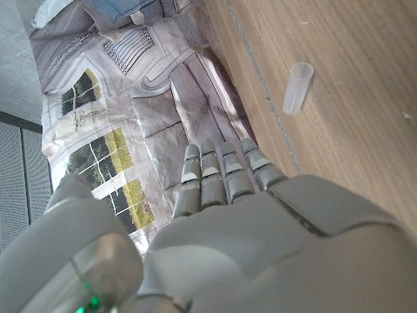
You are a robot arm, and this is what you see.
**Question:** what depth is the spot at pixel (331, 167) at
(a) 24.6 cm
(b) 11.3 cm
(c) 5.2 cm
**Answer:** (a) 24.6 cm

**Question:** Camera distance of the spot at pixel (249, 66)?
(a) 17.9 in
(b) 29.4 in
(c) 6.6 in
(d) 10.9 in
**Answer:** (a) 17.9 in

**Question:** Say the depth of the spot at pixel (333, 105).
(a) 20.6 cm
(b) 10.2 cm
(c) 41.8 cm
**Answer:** (a) 20.6 cm

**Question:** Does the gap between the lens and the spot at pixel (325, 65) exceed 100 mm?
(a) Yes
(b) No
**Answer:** (a) Yes

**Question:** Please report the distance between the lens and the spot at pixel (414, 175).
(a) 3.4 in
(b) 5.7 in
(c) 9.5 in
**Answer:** (b) 5.7 in

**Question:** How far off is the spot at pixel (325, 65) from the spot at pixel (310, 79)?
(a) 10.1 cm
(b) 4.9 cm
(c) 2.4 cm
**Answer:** (c) 2.4 cm

